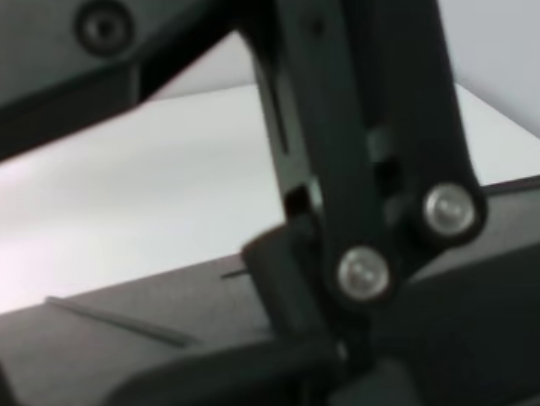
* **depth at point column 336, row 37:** 91 mm.
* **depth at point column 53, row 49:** 76 mm.
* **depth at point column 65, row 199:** 686 mm.
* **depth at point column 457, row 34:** 866 mm.
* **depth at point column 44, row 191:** 694 mm.
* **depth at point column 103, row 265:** 605 mm.
